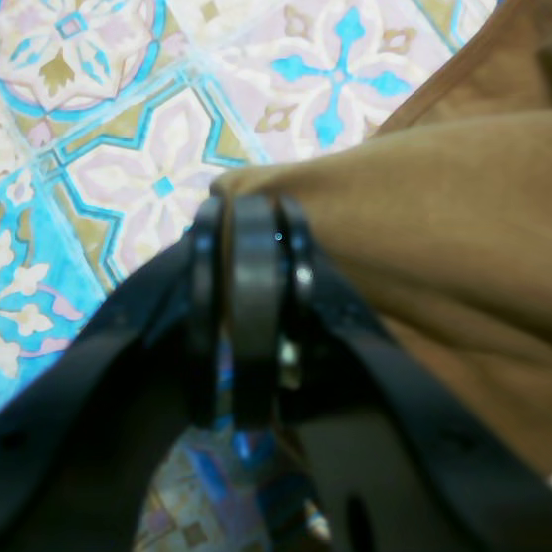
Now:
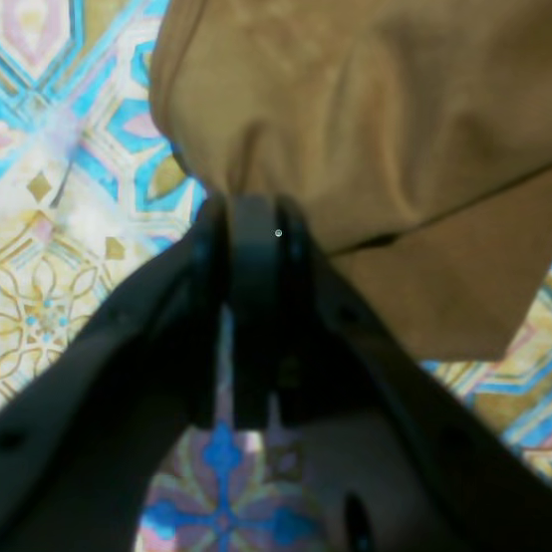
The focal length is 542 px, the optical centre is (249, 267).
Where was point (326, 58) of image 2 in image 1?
hidden
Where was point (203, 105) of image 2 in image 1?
hidden
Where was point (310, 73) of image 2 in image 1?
hidden
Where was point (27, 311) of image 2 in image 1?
hidden
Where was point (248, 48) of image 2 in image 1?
hidden
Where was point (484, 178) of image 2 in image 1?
hidden
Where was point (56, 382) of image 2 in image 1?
on the gripper
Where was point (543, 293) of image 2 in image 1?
out of view
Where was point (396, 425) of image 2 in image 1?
on the gripper
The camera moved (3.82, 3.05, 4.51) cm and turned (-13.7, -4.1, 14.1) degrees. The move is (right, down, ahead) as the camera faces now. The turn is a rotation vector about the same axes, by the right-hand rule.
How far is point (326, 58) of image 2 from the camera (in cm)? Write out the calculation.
In image 1: hidden, so can't triangulate
Estimated depth ~ 15.9 cm
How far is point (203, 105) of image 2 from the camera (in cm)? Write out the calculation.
In image 1: hidden, so can't triangulate
Estimated depth ~ 16.0 cm
